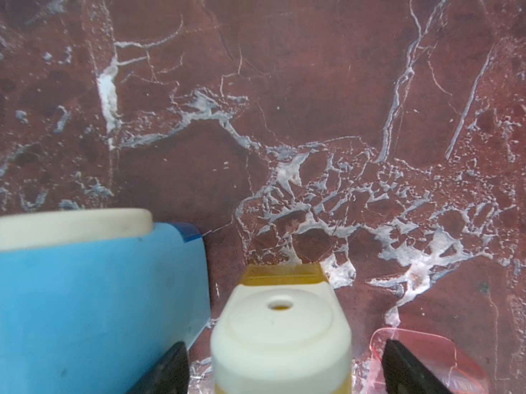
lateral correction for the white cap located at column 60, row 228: left
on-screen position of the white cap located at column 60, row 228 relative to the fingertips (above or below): above
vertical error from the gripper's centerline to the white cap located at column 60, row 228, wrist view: up: 52 millimeters
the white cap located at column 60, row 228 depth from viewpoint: 72 millimeters
